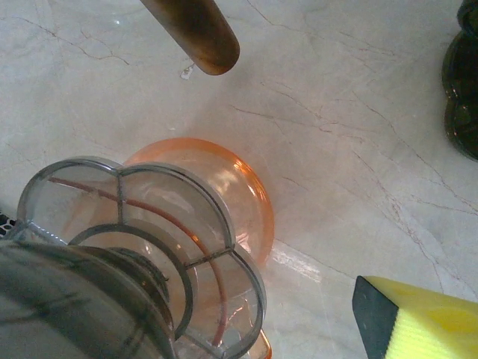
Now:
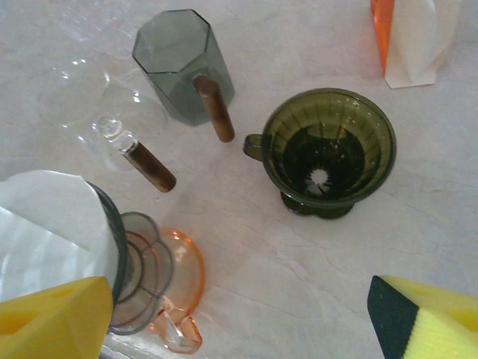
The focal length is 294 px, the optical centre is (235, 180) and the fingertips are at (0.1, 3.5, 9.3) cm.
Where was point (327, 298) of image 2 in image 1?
[461, 292]
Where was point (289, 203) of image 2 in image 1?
[450, 127]
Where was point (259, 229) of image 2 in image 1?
[378, 167]
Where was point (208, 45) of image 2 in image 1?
out of view
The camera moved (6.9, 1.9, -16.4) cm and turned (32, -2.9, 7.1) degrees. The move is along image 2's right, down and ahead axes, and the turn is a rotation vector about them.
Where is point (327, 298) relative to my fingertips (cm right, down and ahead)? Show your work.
Match in image 1: (461, 292)
Lens distortion: small
Without the rotation = (461, 292) rotated by (-32, 2.9, -7.1) degrees = (645, 526)
Shift in x = 645 - 327 = 318 px
Pixels from centre = 645 - 235 = 410 px
Depth = (focal length · move right - pixels from centre · move ahead) / shift = (294 · 6.9 - 410 · (-16.4)) / 318 = (2028.6 - (-6724)) / 318 = 8752.6 / 318 = 27.5 cm
Right of the camera = (x - centre x) · depth / focal length = (327 - 235) · 27.5 / 294 = 8.6 cm
Down from the camera = (y - centre y) · depth / focal length = (298 - 180) · 27.5 / 294 = 11.0 cm
Offset = (right, down, depth) - fingertips = (8.6, 11.0, 27.5) - (0.1, 3.5, 9.3) = (8.5, 7.5, 18.2) cm
Between the fingers? no
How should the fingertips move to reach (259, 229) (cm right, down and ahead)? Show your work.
Match in image 1: (378, 167)
Lens distortion: small
Without the rotation = (378, 167) rotated by (-32, 2.9, -7.1) degrees = (425, 324)
Shift in x = 425 - 259 = 166 px
Pixels from centre = 425 - 235 = 190 px
Depth = (focal length · move right - pixels from centre · move ahead) / shift = (294 · 6.9 - 190 · (-16.4)) / 166 = (2028.6 - (-3116)) / 166 = 5144.6 / 166 = 31.0 cm
Right of the camera = (x - centre x) · depth / focal length = (259 - 235) · 31.0 / 294 = 2.5 cm
Down from the camera = (y - centre y) · depth / focal length = (229 - 180) · 31.0 / 294 = 5.2 cm
Offset = (right, down, depth) - fingertips = (2.5, 5.2, 31.0) - (0.1, 3.5, 9.3) = (2.4, 1.7, 21.7) cm
Between the fingers? no
